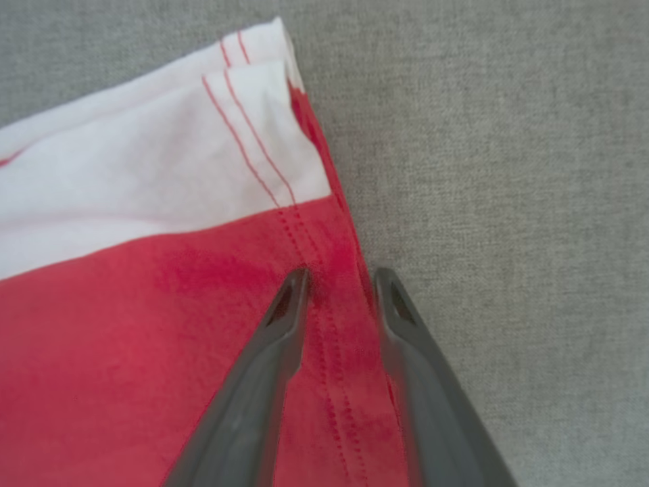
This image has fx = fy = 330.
true distance the spot at (x=645, y=48) to the spot at (x=497, y=368) (millimetres) = 102
lens-to-spot at (x=435, y=38) distance (millimetres) = 88
the spot at (x=645, y=48) distance from lens (millimetres) = 82
straight-line distance the spot at (x=362, y=280) to the spot at (x=276, y=266) (millimetres) = 24
depth at the spot at (x=276, y=266) (millimetres) = 96
